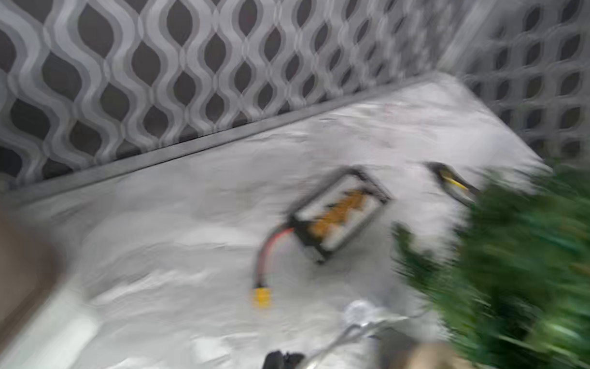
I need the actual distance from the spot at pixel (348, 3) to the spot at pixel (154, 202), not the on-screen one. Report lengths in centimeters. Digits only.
36.7

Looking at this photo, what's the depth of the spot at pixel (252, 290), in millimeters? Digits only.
354

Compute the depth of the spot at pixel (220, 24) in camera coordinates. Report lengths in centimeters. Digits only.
38.3

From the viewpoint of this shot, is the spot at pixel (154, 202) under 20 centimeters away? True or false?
false

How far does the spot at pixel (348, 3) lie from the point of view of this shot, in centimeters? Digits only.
46.8

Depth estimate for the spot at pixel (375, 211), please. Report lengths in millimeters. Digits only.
441

